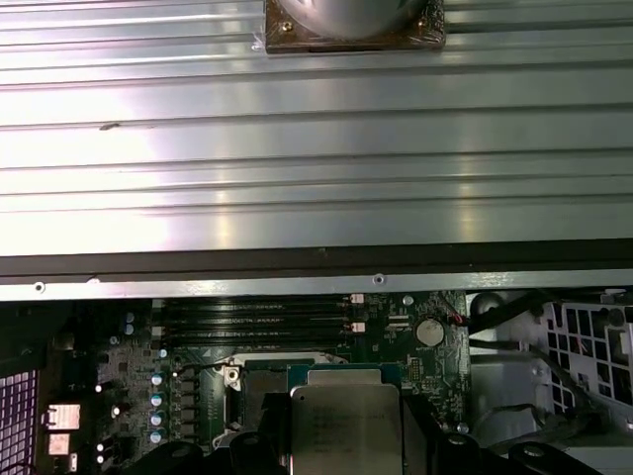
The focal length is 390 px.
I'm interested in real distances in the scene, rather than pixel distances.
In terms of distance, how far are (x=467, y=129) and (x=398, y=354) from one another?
0.20 meters

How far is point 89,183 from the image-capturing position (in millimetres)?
343

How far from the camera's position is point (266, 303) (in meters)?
0.30

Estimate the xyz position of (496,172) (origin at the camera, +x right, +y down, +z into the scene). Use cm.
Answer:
(15.4, -6.0, 33.1)

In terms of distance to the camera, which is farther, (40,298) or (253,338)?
(253,338)

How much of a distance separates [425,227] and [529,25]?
20.4 cm

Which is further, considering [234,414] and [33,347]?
[234,414]

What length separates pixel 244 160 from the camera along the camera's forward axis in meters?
0.34

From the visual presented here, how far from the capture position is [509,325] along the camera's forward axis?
0.31 meters

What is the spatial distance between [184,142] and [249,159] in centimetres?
6.0

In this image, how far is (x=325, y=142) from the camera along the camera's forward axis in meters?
0.34

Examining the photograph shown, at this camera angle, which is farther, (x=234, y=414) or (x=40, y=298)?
(x=234, y=414)

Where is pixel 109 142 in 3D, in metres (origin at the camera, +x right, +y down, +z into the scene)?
(-0.183, -0.090, 0.345)

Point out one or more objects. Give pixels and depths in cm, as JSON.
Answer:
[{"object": "cpu", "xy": [345, 426], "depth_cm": 14.2}]

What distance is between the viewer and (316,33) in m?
0.34

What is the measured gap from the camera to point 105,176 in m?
0.34

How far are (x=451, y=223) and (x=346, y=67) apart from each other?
0.16 meters

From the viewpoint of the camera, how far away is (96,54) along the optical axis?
13.98 inches
